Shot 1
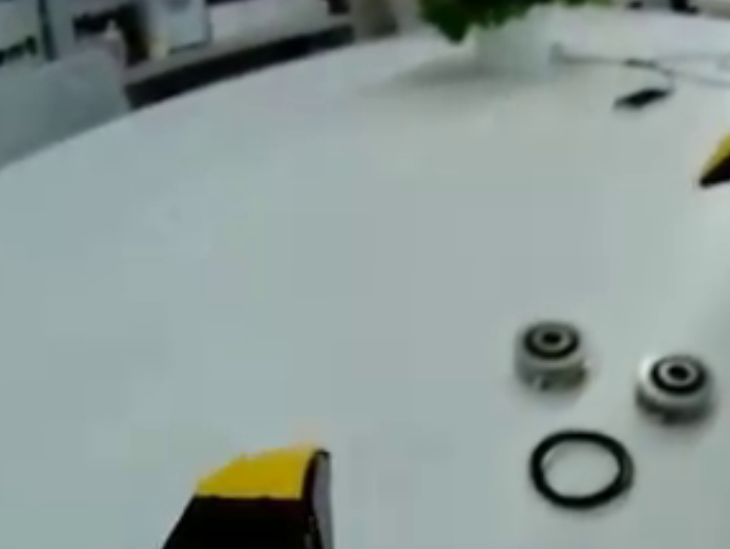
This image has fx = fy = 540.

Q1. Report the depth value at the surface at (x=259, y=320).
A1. About 38.6 cm.

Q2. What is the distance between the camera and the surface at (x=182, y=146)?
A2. About 77.7 cm.

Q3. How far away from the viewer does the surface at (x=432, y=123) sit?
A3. About 70.1 cm.

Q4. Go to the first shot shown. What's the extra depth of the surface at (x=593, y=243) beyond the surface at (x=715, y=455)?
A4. About 17.9 cm.

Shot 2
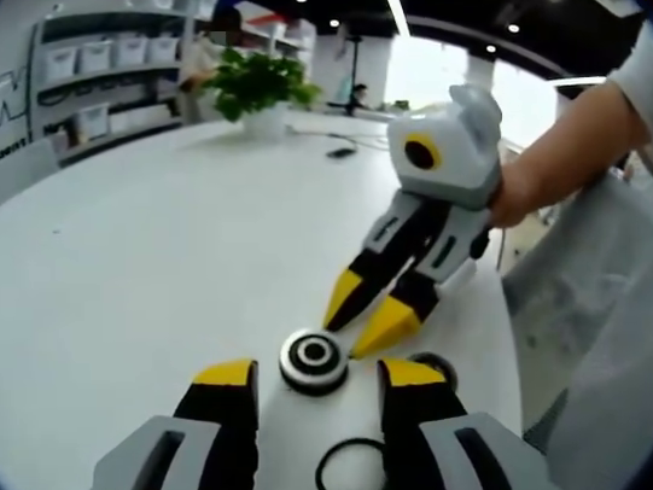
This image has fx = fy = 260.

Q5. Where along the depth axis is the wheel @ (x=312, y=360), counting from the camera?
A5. About 14.2 cm.

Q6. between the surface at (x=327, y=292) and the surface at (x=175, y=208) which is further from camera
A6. The surface at (x=175, y=208).

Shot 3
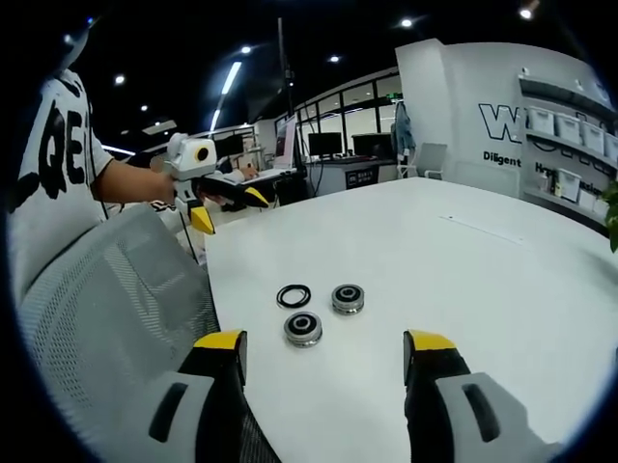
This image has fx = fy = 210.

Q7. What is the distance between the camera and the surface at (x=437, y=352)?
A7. About 7.0 cm.

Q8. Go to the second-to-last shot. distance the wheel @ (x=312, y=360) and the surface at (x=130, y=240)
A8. About 25.9 cm.

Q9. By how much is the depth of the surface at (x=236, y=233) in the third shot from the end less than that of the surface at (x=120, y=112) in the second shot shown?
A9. 96.6 cm.

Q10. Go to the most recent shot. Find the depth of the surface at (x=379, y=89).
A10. About 299.3 cm.

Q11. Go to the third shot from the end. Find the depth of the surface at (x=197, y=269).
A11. About 46.0 cm.

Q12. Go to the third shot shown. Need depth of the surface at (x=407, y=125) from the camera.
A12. About 210.6 cm.

